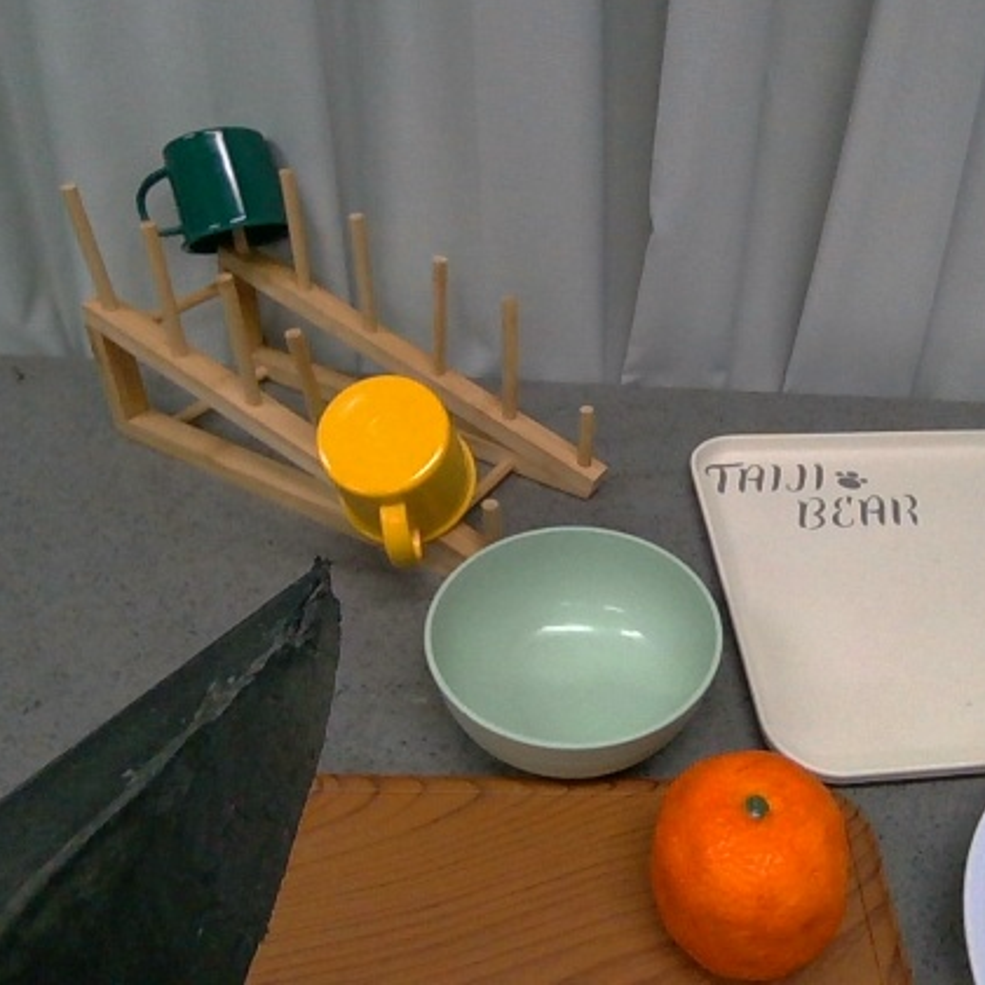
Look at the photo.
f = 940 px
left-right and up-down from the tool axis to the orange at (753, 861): Right: 3.0 centimetres, down: 21.5 centimetres
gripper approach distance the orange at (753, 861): 12.2 centimetres
